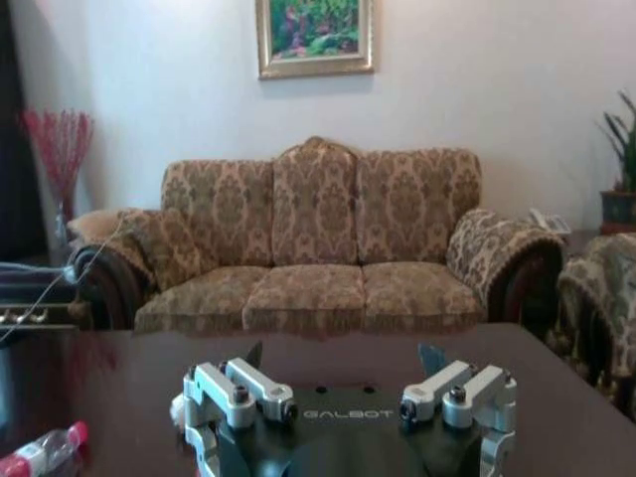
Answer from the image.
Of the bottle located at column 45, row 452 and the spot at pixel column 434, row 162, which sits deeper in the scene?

The spot at pixel column 434, row 162 is the farther one.

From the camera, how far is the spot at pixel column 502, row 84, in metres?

It's 2.11m away.

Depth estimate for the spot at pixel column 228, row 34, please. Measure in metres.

Around 2.21m.

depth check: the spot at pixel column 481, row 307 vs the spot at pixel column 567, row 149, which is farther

It's the spot at pixel column 567, row 149.

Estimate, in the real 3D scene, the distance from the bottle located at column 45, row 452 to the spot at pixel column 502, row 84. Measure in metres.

Looks like 2.52m.

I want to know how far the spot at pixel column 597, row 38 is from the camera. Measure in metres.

Around 2.04m.

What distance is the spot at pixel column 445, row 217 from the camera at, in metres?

It's about 1.89m away.

